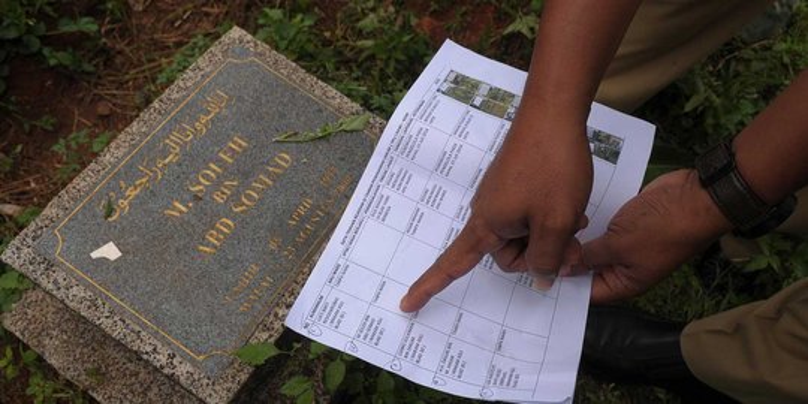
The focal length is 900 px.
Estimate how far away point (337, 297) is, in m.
0.66
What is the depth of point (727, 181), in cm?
57.7
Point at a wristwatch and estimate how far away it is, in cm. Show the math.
Location: (739, 195)
Edges: (701, 156), (772, 229)
Apparent span = sqrt((772 - 701)^2 + (229 - 156)^2) = 102 px
Actual span ≈ 6.6 cm
Depth = focal length * actual span / apparent span = 900 * 6.6 / 102 = 58.2 cm
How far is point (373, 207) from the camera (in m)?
0.70
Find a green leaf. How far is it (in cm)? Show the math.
Location: (326, 129)
Edges: (274, 141), (370, 117)
Apparent span = sqrt((370 - 274)^2 + (141 - 117)^2) = 99 px
Actual span ≈ 8.9 cm
Depth = focal length * actual span / apparent span = 900 * 8.9 / 99 = 80.9 cm
